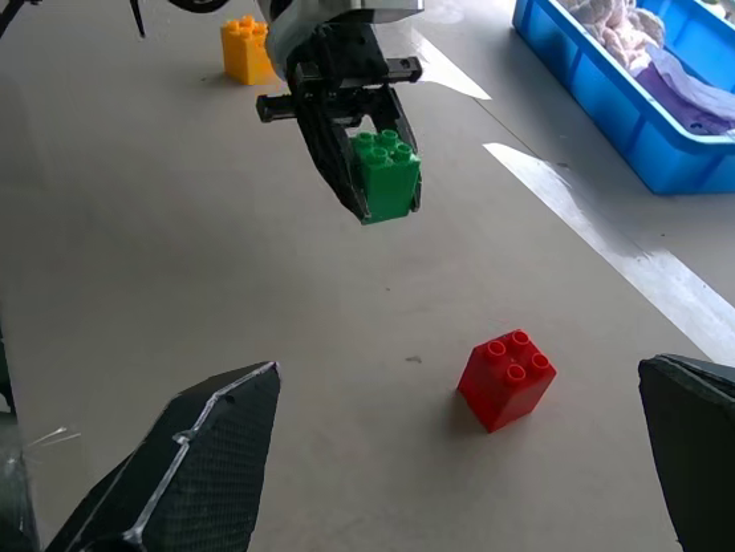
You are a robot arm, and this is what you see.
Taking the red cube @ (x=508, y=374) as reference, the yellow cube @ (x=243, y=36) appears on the left side in the photo.
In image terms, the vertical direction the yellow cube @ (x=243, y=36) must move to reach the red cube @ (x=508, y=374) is down.
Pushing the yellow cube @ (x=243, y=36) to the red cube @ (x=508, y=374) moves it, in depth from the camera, closer
